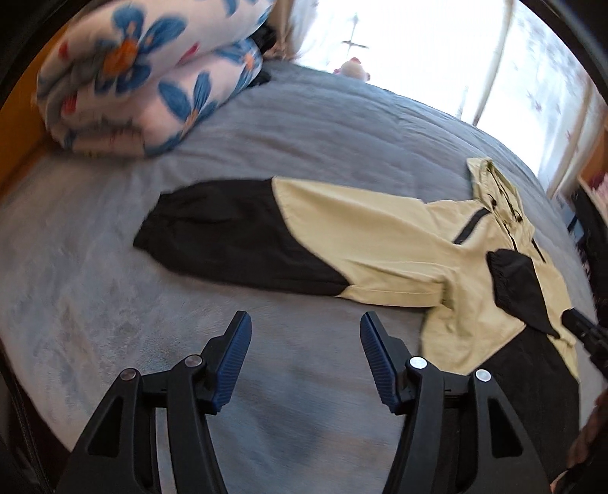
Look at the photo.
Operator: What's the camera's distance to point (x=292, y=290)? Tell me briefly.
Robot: The camera sees point (x=292, y=290) at a depth of 24.0 cm.
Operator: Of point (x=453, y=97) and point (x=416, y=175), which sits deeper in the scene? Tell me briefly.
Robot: From the camera's viewpoint, the farther of point (x=453, y=97) and point (x=416, y=175) is point (x=453, y=97).
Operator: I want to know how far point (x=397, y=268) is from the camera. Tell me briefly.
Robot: From where the picture was taken, point (x=397, y=268) is about 25.3 cm away.
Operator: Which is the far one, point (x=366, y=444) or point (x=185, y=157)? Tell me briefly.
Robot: Comparing point (x=366, y=444) with point (x=185, y=157), the object at greater depth is point (x=185, y=157).
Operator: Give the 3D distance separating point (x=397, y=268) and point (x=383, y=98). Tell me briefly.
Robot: The actual distance between point (x=397, y=268) and point (x=383, y=98) is close to 84.6 cm.
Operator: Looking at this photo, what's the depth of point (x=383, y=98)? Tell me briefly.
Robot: The distance between the lens and point (x=383, y=98) is 74.2 cm.
